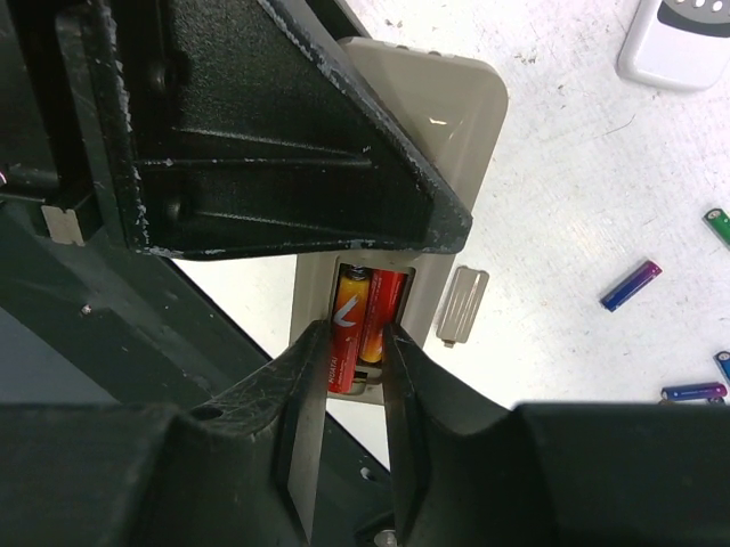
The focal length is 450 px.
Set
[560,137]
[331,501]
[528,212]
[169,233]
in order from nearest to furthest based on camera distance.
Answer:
1. [169,233]
2. [560,137]
3. [528,212]
4. [331,501]

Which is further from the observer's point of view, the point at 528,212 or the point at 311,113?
the point at 528,212

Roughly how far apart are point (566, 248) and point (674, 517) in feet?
0.99

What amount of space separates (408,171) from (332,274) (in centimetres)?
4.4

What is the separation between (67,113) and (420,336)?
11.6 centimetres

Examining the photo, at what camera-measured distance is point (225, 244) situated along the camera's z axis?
0.349 ft

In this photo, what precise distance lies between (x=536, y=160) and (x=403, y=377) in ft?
0.76

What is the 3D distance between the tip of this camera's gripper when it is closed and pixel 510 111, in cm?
19.0

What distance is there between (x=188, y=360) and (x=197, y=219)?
0.28m

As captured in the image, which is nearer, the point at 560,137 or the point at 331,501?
the point at 560,137

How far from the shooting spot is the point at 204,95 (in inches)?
3.61

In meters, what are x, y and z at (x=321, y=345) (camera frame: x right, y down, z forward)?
(-0.011, 0.020, 0.121)

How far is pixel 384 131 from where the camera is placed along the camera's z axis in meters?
0.10

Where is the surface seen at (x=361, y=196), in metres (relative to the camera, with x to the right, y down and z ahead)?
(0.000, -0.018, 0.108)

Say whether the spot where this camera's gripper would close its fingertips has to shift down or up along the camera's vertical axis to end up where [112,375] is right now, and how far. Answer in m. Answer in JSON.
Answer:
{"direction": "down", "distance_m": 0.067}

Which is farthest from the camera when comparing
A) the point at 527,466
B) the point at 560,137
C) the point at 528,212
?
the point at 528,212

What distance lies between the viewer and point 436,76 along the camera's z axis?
4.09 inches

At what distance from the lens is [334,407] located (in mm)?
375

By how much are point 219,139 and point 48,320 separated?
33.9 centimetres

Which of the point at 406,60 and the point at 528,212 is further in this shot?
the point at 528,212

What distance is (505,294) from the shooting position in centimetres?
32.2

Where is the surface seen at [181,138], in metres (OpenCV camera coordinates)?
(-0.038, -0.028, 0.095)

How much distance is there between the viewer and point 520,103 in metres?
0.27

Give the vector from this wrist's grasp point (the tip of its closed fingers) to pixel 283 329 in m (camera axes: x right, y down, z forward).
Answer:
(-0.058, 0.026, 0.195)

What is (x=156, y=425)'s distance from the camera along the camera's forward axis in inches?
1.30

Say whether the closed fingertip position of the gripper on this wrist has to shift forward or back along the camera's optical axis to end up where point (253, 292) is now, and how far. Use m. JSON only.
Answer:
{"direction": "forward", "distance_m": 0.182}

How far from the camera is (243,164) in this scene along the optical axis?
9.9 centimetres
